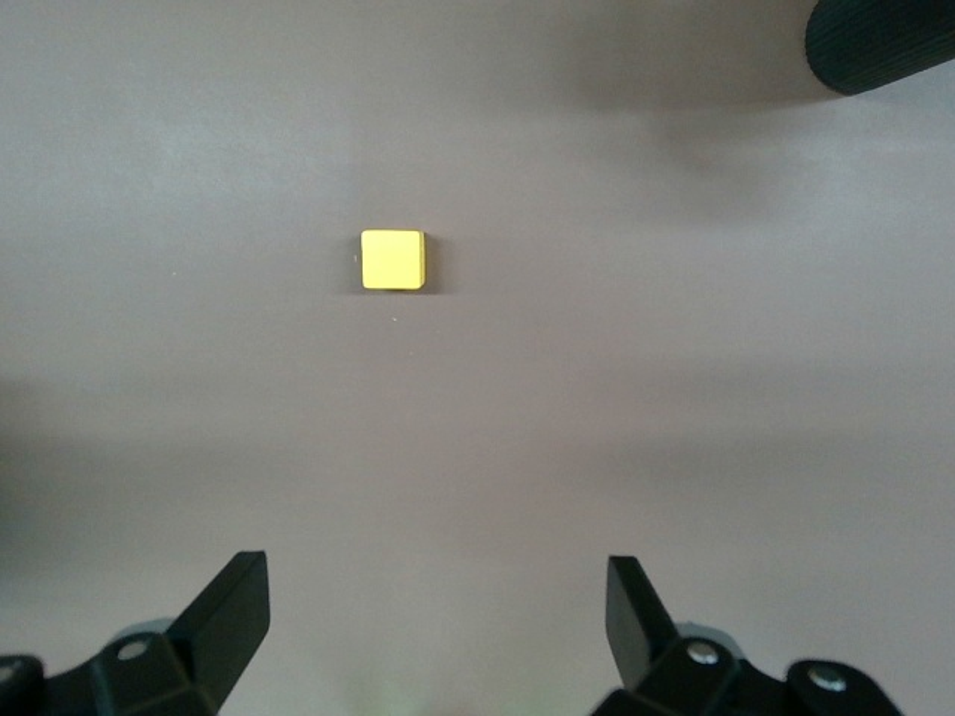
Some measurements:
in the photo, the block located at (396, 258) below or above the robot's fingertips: above
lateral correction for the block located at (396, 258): left
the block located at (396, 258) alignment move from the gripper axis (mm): 59 left, 108 up
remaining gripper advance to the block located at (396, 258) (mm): 349
